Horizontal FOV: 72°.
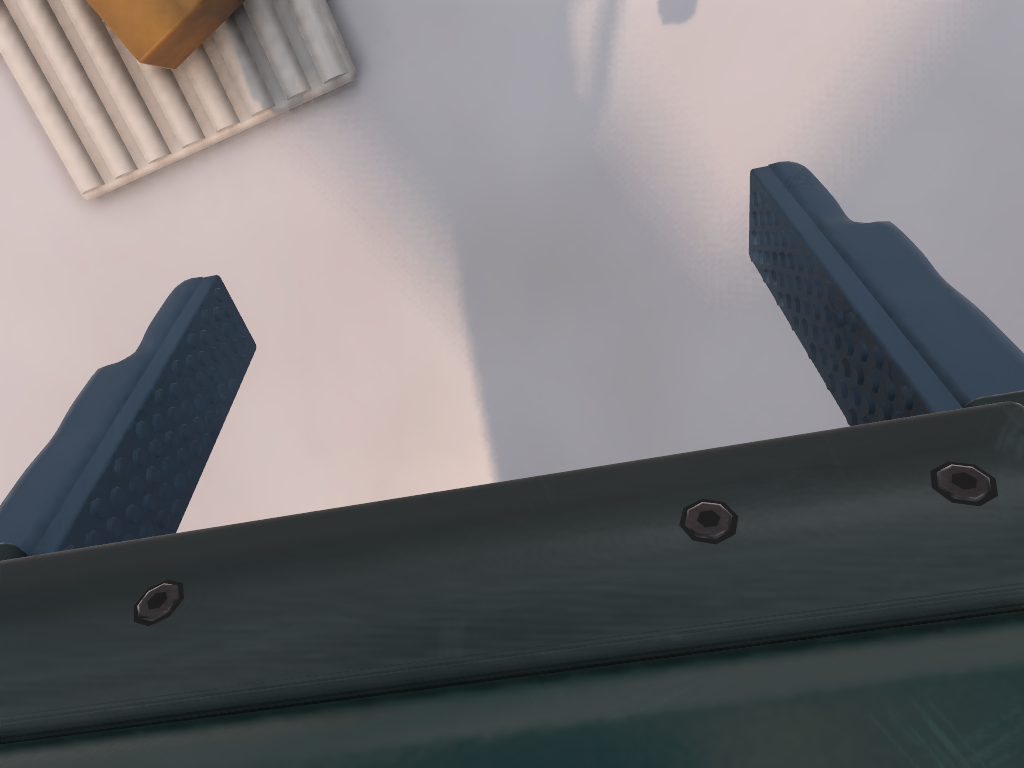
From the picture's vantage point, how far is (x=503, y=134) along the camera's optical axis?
0.726ft

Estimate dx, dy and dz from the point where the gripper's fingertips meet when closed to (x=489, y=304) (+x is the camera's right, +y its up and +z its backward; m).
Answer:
(-0.002, 0.001, -0.089)

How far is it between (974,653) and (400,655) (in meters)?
0.041

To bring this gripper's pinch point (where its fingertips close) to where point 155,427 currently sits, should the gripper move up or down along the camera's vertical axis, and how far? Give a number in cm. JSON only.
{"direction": "down", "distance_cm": 3.3}

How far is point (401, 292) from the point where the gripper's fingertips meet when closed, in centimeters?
9.4

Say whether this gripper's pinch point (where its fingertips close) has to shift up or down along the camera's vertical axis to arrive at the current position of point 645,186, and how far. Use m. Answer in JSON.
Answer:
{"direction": "up", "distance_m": 0.037}

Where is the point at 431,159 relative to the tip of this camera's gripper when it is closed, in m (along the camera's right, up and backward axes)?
(-0.020, 0.046, -0.074)

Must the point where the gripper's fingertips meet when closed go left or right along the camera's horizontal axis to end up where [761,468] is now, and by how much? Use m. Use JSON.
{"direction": "right", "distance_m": 0.028}

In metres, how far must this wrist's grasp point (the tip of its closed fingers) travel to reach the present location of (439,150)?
0.090

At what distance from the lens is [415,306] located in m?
0.241

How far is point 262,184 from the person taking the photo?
230mm

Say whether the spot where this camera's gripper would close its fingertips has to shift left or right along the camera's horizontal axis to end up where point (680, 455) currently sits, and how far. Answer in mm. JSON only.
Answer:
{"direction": "right", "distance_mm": 22}

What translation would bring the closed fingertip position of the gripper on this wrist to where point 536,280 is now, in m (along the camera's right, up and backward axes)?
(0.014, 0.009, -0.085)

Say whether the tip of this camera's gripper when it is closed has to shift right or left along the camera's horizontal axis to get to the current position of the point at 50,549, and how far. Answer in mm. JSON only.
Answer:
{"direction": "left", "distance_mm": 55}

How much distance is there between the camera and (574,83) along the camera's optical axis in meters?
0.216

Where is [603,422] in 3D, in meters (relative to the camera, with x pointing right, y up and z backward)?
(0.033, -0.014, -0.251)

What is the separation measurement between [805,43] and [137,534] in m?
0.216

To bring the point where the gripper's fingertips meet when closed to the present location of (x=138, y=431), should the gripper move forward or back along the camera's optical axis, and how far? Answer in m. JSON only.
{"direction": "back", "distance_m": 0.037}

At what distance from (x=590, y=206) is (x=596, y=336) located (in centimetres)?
4.4

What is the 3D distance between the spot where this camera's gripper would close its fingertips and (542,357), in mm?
97
